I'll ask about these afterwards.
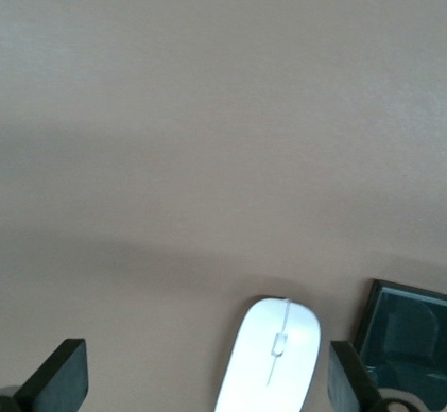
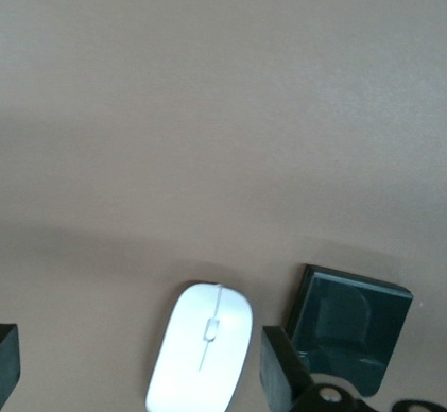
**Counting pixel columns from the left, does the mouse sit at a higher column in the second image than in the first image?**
no

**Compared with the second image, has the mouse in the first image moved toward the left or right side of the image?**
right

